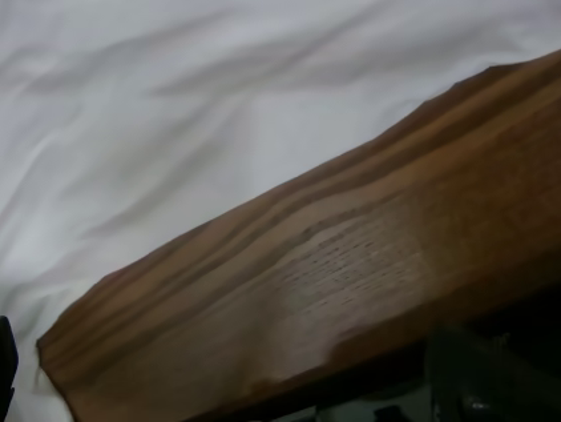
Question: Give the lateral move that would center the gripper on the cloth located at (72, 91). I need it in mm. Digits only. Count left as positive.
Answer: 84

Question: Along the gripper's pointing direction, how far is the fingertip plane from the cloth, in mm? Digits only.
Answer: 155

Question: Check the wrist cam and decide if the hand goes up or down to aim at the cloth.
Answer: up

